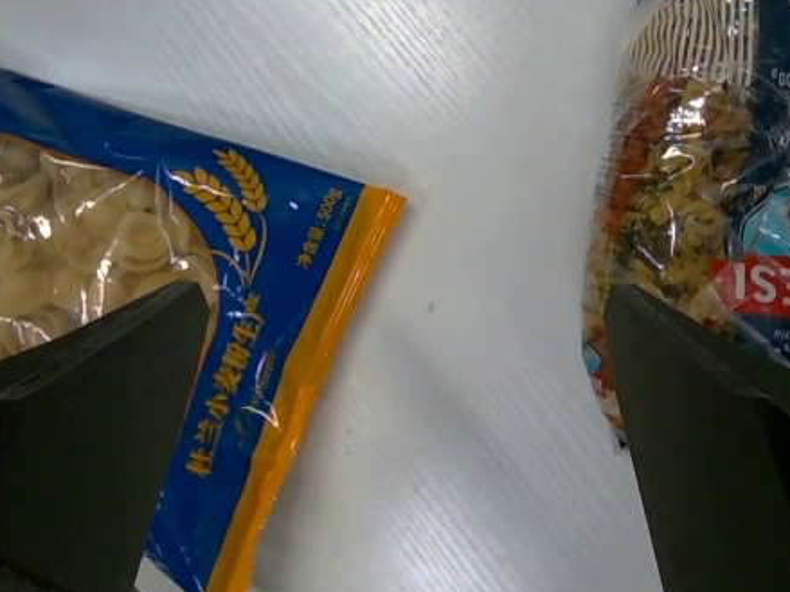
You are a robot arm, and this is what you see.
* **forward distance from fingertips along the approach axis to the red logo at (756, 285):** 5.3 centimetres
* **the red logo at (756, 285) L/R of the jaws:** Right
